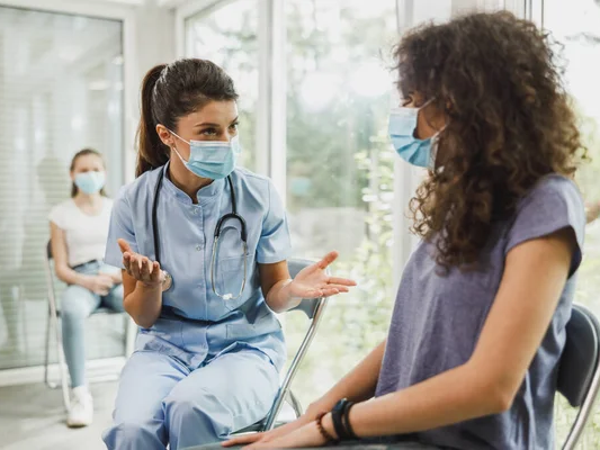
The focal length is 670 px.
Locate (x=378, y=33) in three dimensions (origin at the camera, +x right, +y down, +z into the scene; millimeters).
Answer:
(301, -735, 2557)

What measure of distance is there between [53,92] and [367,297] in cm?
232

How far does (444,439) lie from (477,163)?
0.44m

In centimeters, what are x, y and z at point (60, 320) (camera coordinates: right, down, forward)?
(-125, 50, 345)

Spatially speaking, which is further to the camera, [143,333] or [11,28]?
[11,28]

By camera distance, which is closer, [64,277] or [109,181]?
[64,277]

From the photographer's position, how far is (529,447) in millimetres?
1050

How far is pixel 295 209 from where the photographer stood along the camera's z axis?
10.2 feet

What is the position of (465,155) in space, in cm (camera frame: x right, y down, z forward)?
(26, -11, 105)

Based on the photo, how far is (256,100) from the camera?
3248 millimetres

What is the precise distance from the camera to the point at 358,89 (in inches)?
104

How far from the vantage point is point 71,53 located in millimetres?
3889

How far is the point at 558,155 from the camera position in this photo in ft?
3.45

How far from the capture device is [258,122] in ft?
10.5

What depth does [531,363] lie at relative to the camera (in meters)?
1.05

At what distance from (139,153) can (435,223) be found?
1.09 m

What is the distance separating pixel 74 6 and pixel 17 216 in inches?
50.0

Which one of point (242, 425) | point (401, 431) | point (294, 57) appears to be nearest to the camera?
point (401, 431)

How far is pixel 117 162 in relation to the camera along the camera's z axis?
13.5 feet

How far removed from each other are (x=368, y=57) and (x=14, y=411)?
2342 millimetres

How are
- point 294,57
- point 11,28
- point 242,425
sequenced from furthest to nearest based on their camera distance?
point 11,28 → point 294,57 → point 242,425

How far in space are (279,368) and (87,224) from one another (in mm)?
2084

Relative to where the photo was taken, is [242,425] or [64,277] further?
[64,277]
